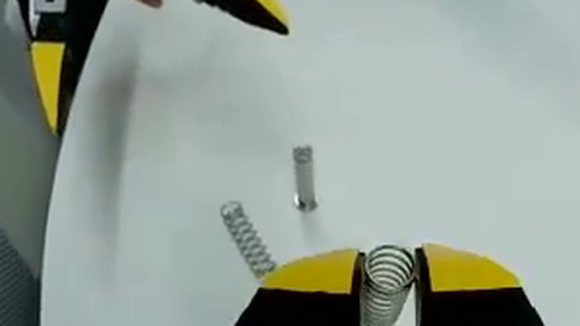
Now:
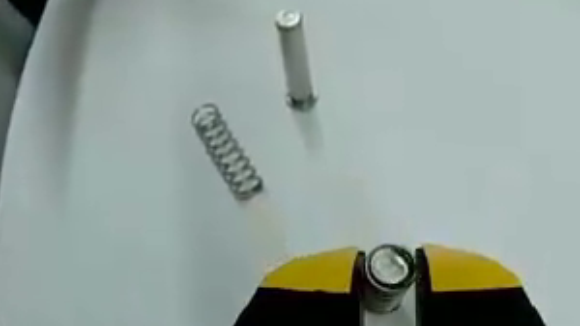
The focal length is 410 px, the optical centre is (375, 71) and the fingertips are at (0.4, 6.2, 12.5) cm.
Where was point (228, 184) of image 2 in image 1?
[247, 263]
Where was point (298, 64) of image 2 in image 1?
[307, 180]
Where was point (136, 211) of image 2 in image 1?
[172, 277]
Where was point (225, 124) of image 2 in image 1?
[246, 217]
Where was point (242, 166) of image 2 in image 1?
[258, 251]
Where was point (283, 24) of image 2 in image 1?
[298, 156]
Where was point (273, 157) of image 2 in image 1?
[282, 245]
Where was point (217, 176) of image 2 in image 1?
[239, 256]
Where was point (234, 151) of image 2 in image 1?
[253, 239]
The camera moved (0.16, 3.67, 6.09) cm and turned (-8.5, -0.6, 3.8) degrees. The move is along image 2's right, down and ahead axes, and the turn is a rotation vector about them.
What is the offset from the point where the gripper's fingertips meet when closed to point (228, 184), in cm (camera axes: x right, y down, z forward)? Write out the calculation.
Match in image 1: (247, 263)
Lens distortion: too large to triangulate
Estimated depth ≈ 17.8 cm
Right of the camera ≈ -6.9 cm
Down from the camera ≈ 5.3 cm
From the fingertips = (right, down, depth) − fingertips = (-6.9, 5.3, 17.8) − (0.4, 6.2, 12.5) = (-7.3, -0.9, 5.3) cm
Would closing now pinch that exact spot? no
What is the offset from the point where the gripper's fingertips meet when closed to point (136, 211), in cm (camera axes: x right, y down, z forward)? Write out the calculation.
Match in image 1: (172, 277)
Lens distortion: large, but it mostly cancels out here
Without the rotation = (172, 277) rotated by (8.5, 0.6, -3.8) degrees = (201, 217)
Shift in x = 201 − 136 = 65 px
Pixels from centre = 201 − 375 = -174 px
Depth = (focal length × move right − pixels from centre × move ahead) / shift = (410 × 0.16 − (-174) × 6.09) / 65 = (65.6 − (-1059.66)) / 65 = 1125.26 / 65 = 17.3 cm
Right of the camera ≈ -12.0 cm
Down from the camera ≈ 7.1 cm
From the fingertips = (right, down, depth) − fingertips = (-12.0, 7.1, 17.3) − (0.4, 6.2, 12.5) = (-12.4, 0.9, 4.8) cm
Would closing now pinch that exact spot? no
